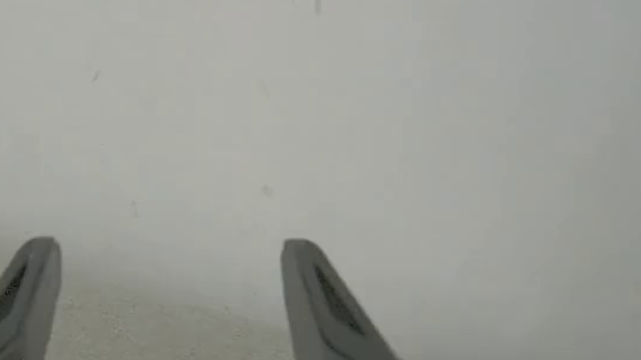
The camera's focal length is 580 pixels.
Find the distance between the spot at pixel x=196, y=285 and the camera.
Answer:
About 21.3 in.
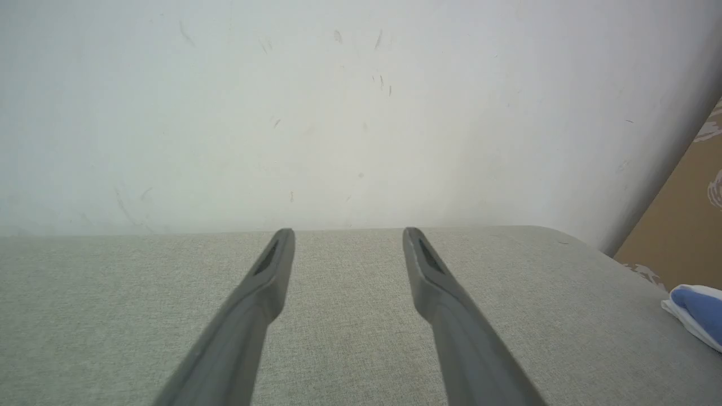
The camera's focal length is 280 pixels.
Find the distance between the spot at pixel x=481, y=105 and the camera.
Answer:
About 20.4 in.
